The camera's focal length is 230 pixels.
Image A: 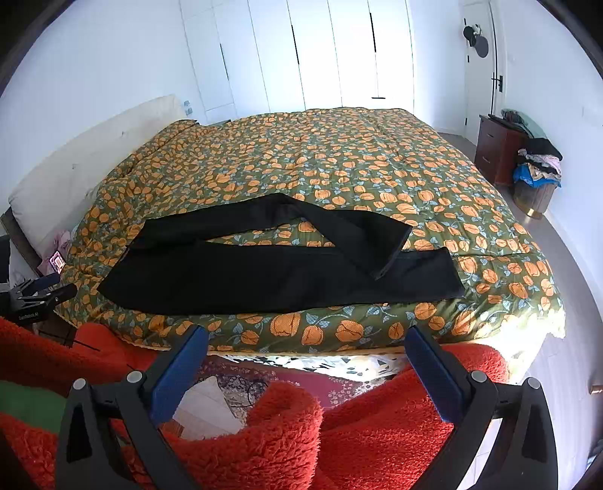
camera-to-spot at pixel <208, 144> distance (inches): 52
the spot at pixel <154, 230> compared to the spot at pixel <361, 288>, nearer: spot at pixel <361, 288>
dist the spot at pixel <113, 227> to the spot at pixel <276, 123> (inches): 49
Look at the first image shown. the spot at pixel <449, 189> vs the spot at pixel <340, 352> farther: spot at pixel <449, 189>
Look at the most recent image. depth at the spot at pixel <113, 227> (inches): 29
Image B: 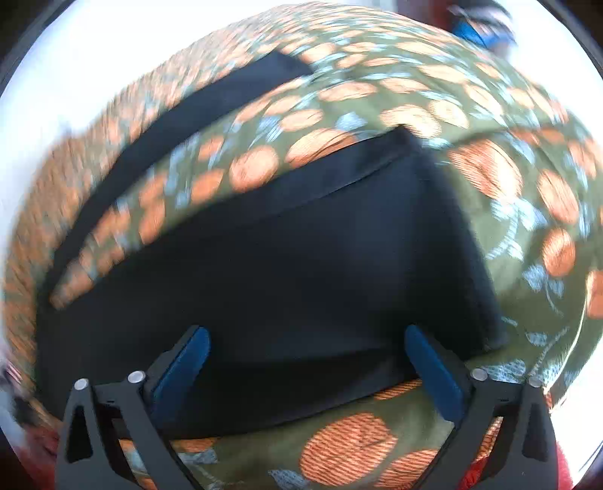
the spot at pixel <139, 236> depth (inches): 7
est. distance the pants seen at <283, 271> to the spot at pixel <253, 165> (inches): 3
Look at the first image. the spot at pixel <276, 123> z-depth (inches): 56
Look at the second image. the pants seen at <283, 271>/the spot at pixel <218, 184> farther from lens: spot at pixel <218, 184>
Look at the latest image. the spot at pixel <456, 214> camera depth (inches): 4
